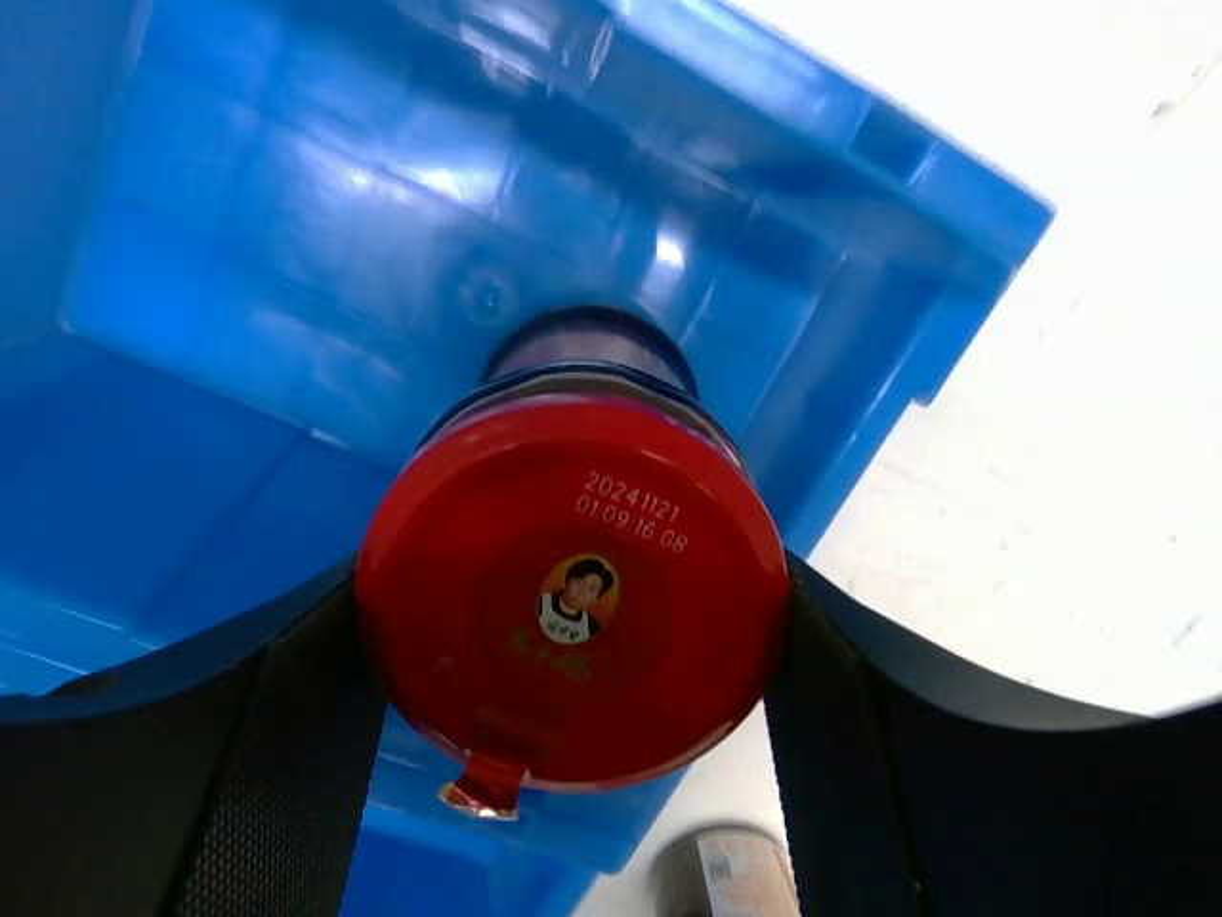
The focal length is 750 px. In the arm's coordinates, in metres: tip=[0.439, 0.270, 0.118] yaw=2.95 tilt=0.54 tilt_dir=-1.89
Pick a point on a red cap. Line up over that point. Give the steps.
Red cap: at (575, 581)
Where the gripper would land: (580, 553)
Gap right in the image ≈ -0.001 m
Gap up in the image ≈ 0.017 m (measured in the arm's xy plane; from this camera angle, the point appears below the landing spot)
Image right, in the arm's axes = (cos(yaw), sin(yaw)) = (cos(2.95), sin(2.95)) = (-0.982, 0.190)
Image up, in the arm's axes = (-sin(yaw), cos(yaw)) = (-0.190, -0.982)
Move = gap right × image right + gap up × image up = -0.001 × (-0.982, 0.190) + 0.017 × (-0.190, -0.982) = (-0.002, -0.017) m
New position = tip + move = (0.439, 0.270) + (-0.002, -0.017) = (0.437, 0.253) m
Length of the move = √((-0.002)² + (-0.017)²) = 0.017 m
Lined up before moving (within 0.02 m)? 0.017 < 0.02, so yes
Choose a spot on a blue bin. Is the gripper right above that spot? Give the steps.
Blue bin: at (281, 214)
Where the gripper would land: (580, 553)
Gap right in the image ≈ -0.082 m
Gap up in the image ≈ 0.062 m
Image right, in the arm's axes = (cos(yaw), sin(yaw)) = (cos(2.95), sin(2.95)) = (-0.982, 0.190)
Image up, in the arm's axes = (-sin(yaw), cos(yaw)) = (-0.190, -0.982)
Move = gap right × image right + gap up × image up = -0.082 × (-0.982, 0.190) + 0.062 × (-0.190, -0.982) = (0.069, -0.076) m
New position = tip + move = (0.439, 0.270) + (0.069, -0.076) = (0.508, 0.194) m
Length of the move = √(0.069² + (-0.076)²) = 0.103 m
Lined up (within 0.02 m)? 0.103 ≥ 0.02, so no
